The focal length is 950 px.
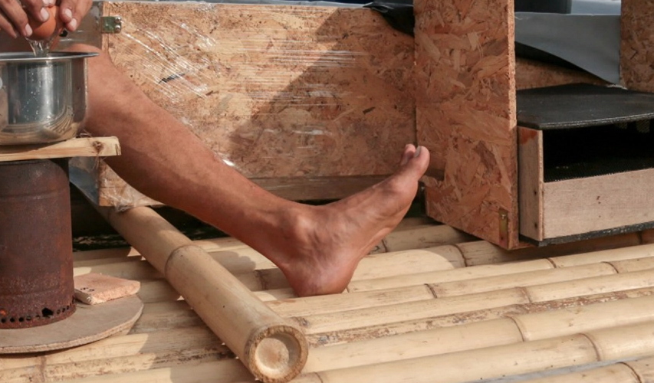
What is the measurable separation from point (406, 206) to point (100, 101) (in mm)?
829

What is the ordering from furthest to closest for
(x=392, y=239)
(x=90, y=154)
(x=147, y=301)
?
(x=392, y=239)
(x=147, y=301)
(x=90, y=154)

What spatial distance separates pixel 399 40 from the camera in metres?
3.12

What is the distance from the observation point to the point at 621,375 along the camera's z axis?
198 cm

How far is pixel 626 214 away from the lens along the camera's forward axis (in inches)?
112

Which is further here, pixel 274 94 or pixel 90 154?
pixel 274 94

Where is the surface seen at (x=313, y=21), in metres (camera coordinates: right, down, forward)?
(-0.04, -0.55, 3.04)

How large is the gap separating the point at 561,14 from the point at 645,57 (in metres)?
0.32

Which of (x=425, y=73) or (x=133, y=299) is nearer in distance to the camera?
(x=133, y=299)

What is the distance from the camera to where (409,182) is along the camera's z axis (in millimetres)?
2470

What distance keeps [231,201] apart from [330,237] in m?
0.27

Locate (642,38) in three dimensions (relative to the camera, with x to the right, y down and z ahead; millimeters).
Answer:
(1030, -511, 3280)

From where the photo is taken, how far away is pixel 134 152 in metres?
2.45

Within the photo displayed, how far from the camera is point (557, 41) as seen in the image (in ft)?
11.0

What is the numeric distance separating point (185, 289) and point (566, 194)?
1.13m

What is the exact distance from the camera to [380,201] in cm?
242

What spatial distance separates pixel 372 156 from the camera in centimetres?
318

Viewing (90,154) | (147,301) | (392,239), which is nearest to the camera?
(90,154)

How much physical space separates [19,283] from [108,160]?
2.31 feet

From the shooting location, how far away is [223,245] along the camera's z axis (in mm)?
2779

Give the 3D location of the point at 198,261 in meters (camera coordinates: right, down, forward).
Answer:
(-0.30, 0.17, 2.26)

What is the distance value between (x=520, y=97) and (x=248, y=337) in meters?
1.55

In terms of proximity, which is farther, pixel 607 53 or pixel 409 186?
pixel 607 53
